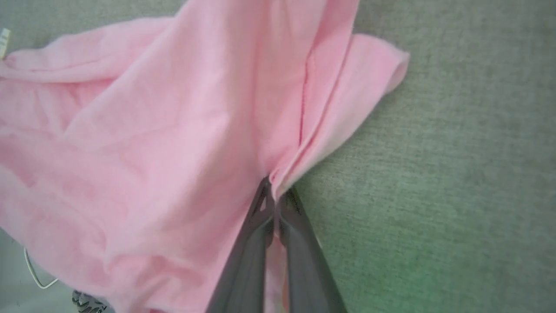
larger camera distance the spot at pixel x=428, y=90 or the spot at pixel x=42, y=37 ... spot at pixel x=42, y=37
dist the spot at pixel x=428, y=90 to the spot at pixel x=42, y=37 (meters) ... 0.30
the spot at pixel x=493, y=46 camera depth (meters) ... 0.08
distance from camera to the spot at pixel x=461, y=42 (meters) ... 0.09
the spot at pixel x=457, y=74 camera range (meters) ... 0.09
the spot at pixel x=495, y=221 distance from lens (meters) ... 0.08
